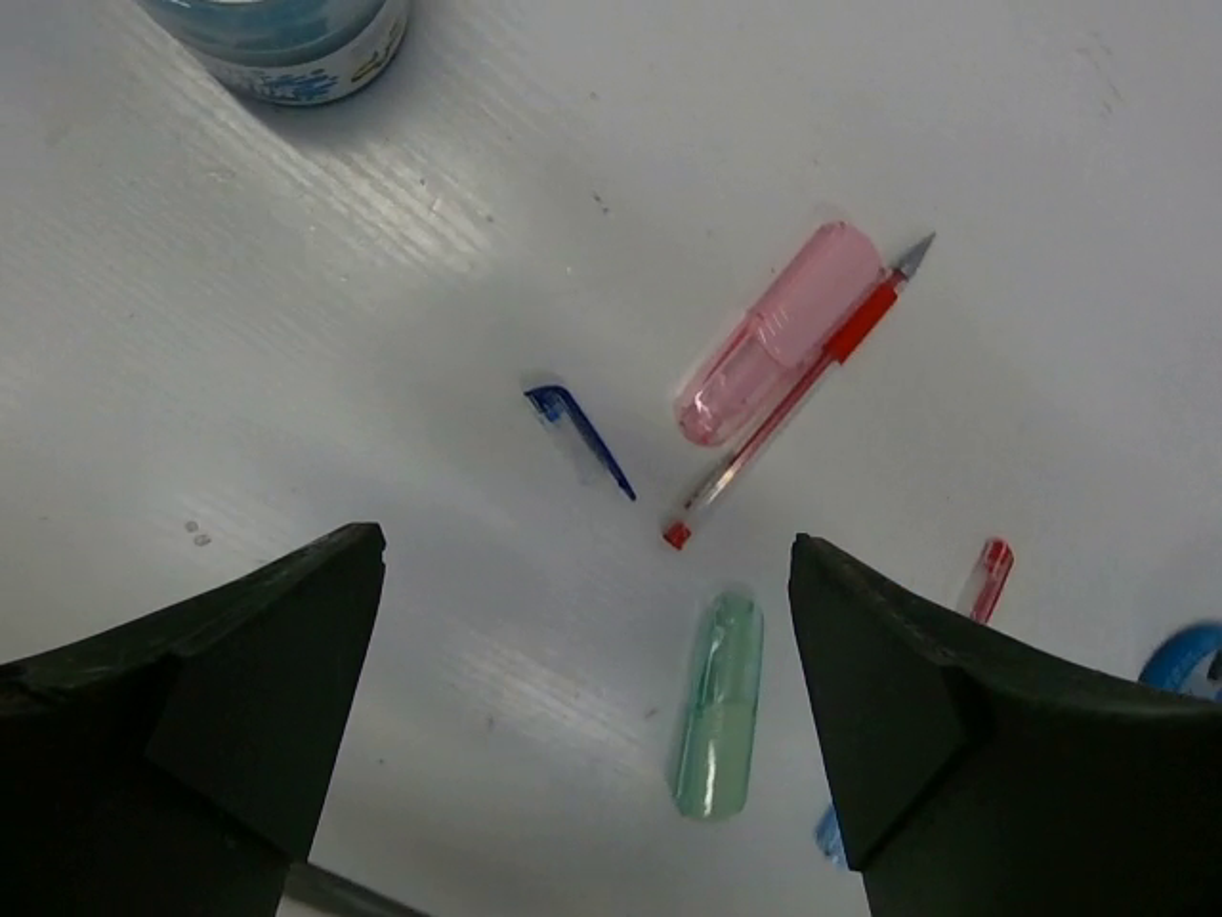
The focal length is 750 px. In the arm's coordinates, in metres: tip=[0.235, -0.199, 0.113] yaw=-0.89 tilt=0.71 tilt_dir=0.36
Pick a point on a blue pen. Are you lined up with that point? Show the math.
Blue pen: at (562, 415)
Where the gripper would land if it went straight down: (514, 454)
Gap right in the picture ≈ 0.015 m
Gap up in the picture ≈ 0.012 m
Picture right, in the arm's axes = (cos(yaw), sin(yaw)) = (cos(-0.89), sin(-0.89)) = (0.629, -0.777)
Picture up, in the arm's axes = (-sin(yaw), cos(yaw)) = (0.777, 0.629)
Move = gap right · picture right + gap up · picture up = 0.015 · (0.629, -0.777) + 0.012 · (0.777, 0.629) = (0.019, -0.004) m
Target = tip + move = (0.235, -0.199) + (0.019, -0.004) = (0.254, -0.203) m
Distance to move = √(0.019² + (-0.004)²) = 0.019 m
Lined up (within 0.02 m)? 0.019 < 0.02, so yes
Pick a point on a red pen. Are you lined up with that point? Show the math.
Red pen: at (846, 339)
Where the gripper would land if it went straight down: (514, 454)
Gap right in the picture ≈ 0.111 m
Gap up in the picture ≈ 0.037 m
Picture right, in the arm's axes = (cos(yaw), sin(yaw)) = (cos(-0.89), sin(-0.89)) = (0.629, -0.777)
Picture up, in the arm's axes = (-sin(yaw), cos(yaw)) = (0.777, 0.629)
Move = gap right · picture right + gap up · picture up = 0.111 · (0.629, -0.777) + 0.037 · (0.777, 0.629) = (0.099, -0.063) m
Target = tip + move = (0.235, -0.199) + (0.099, -0.063) = (0.334, -0.262) m
Distance to move = √(0.099² + (-0.063)²) = 0.117 m
Lined up (within 0.02 m)? 0.117 ≥ 0.02, so no
